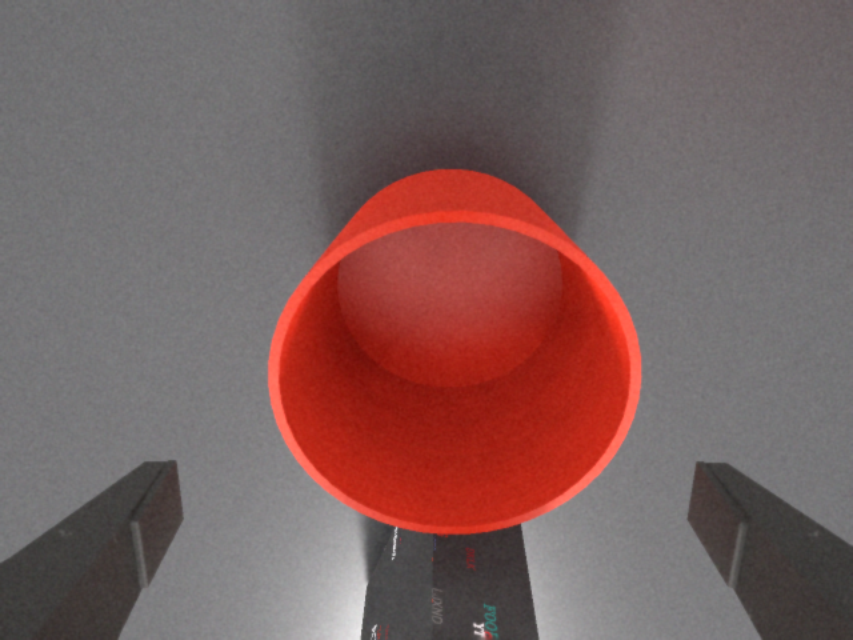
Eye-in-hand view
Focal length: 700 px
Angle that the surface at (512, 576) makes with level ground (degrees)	90
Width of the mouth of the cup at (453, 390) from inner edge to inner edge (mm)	80
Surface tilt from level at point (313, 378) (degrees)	84
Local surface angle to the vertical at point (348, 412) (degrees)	6
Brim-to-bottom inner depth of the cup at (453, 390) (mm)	59
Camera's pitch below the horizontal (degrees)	65
